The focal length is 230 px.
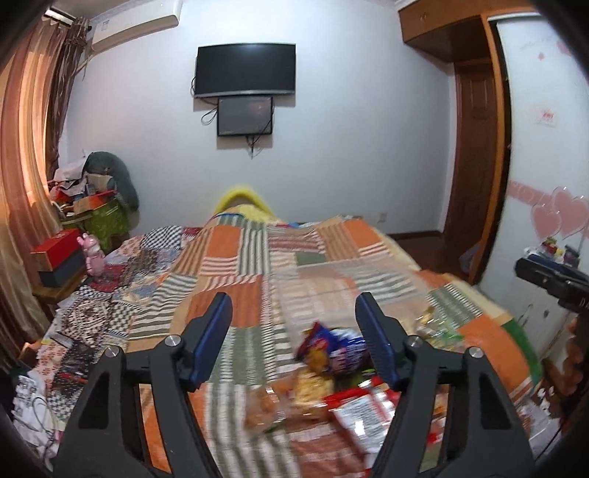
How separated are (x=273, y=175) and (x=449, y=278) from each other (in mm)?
1442

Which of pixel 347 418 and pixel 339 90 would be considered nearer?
pixel 347 418

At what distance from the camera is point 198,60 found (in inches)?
44.45

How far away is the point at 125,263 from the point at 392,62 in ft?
8.05

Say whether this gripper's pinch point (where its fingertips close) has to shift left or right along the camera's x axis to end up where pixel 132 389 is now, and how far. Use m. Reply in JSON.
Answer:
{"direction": "left", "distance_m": 0.059}

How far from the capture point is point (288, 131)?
1558mm

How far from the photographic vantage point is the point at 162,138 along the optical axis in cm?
136.2

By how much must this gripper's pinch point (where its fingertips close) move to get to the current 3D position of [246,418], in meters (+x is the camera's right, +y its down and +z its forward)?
(-0.060, 0.190, 0.080)

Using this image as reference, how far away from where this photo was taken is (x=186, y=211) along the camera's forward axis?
1.62 m

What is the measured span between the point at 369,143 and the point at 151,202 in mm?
1846

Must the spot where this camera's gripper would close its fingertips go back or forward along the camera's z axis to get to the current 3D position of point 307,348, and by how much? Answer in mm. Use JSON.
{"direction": "forward", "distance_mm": 124}

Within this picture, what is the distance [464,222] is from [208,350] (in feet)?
8.02

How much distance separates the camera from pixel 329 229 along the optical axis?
0.92 meters

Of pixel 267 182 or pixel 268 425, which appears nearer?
pixel 268 425

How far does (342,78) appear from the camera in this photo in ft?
4.75

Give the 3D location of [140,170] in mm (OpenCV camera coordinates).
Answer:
(-1199, -525, 1398)

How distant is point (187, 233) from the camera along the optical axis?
1.05 meters

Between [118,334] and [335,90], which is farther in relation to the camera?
[335,90]

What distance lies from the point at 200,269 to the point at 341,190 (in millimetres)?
1438

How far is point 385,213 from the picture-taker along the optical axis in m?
2.02

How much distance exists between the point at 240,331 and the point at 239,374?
0.10m

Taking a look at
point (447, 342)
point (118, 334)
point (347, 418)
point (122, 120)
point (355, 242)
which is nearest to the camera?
point (347, 418)

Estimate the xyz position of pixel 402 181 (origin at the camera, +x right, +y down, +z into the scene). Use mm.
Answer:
(1010, -527, 1915)

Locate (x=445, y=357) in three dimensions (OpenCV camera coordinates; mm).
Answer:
(56, 45, 62)

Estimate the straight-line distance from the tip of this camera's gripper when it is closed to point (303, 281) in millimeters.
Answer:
400

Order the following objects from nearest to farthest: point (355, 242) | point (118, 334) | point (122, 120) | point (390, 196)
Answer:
point (118, 334), point (355, 242), point (122, 120), point (390, 196)

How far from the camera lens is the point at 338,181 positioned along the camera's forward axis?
1795 millimetres
